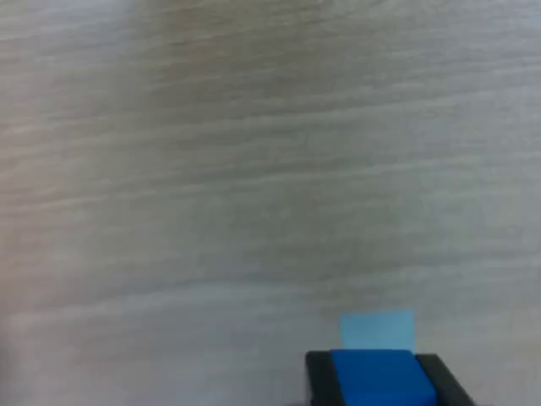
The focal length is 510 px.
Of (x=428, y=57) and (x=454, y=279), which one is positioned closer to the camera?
(x=428, y=57)

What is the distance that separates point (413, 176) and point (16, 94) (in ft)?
0.456

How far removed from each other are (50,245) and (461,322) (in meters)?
0.155

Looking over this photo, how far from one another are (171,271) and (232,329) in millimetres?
33

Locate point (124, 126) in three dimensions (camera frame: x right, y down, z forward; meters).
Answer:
(-0.050, -0.027, 0.179)

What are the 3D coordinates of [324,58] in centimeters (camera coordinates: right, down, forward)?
(1.8, -4.8, 17.1)

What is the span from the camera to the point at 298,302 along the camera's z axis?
0.640 feet

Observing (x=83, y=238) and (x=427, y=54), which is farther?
(x=83, y=238)

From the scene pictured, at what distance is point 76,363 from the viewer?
0.204 metres

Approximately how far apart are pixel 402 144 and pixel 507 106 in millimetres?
36

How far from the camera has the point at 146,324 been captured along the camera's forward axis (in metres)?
0.199

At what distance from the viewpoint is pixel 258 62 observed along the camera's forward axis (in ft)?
0.564

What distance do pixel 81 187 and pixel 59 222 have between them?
16mm

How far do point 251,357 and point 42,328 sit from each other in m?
0.081

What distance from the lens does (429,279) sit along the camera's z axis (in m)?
0.191

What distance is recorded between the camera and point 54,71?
17.5 centimetres

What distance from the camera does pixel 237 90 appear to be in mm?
175

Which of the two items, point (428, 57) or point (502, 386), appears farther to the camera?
point (502, 386)

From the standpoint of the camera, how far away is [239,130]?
0.585ft

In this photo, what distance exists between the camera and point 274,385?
204 mm

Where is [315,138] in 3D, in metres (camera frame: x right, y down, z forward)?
(0.016, -0.023, 0.178)
